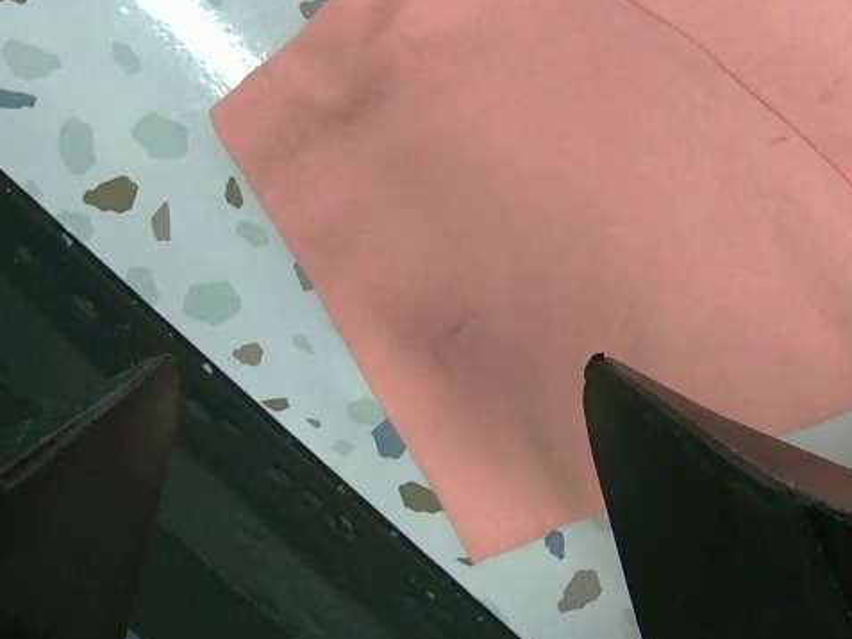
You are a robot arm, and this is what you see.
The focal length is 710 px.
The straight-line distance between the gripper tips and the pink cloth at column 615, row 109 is 116 mm.
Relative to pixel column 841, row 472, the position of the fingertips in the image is higher.
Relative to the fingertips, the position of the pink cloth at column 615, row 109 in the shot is higher.
